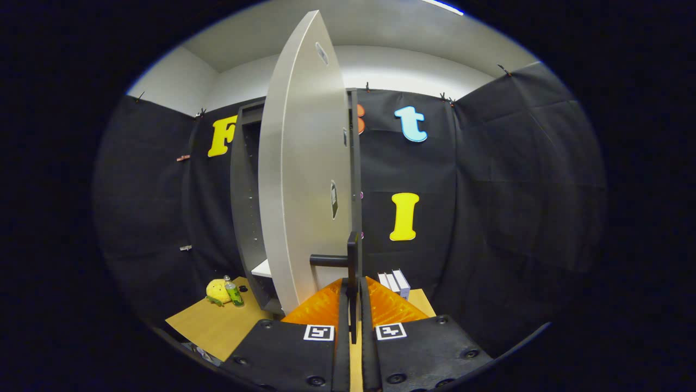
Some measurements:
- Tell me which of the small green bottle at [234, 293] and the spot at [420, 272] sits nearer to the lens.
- the small green bottle at [234, 293]
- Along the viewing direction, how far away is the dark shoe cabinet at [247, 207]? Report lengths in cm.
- 50.6 cm
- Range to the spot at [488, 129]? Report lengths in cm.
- 63.6 cm
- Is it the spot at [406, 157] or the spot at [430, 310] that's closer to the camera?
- the spot at [430, 310]
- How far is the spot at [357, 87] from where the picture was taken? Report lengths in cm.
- 84.6 cm
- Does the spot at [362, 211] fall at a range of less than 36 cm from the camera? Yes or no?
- no
